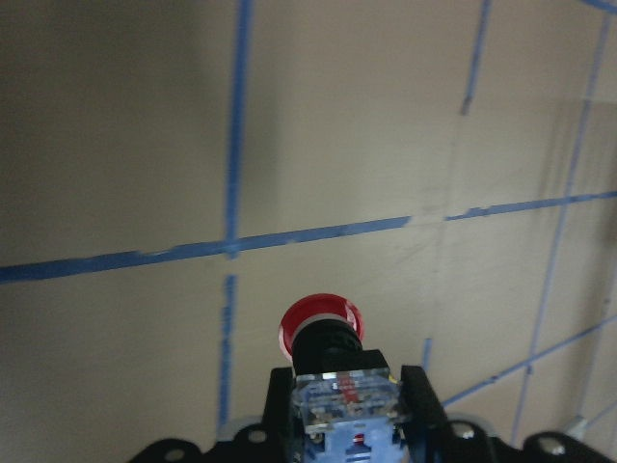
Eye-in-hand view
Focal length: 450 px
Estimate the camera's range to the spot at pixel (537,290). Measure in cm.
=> From the lens, the spot at pixel (537,290) is about 61.6 cm away.
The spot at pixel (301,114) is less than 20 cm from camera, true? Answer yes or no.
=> no
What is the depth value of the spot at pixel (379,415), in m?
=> Looking through the camera, the spot at pixel (379,415) is about 0.123 m away.
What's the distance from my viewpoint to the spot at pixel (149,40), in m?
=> Seen from the camera, the spot at pixel (149,40) lies at a depth of 0.259 m.
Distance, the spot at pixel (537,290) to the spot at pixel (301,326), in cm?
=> The actual distance between the spot at pixel (537,290) and the spot at pixel (301,326) is close to 53.4 cm.
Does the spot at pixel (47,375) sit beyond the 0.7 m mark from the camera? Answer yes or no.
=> no
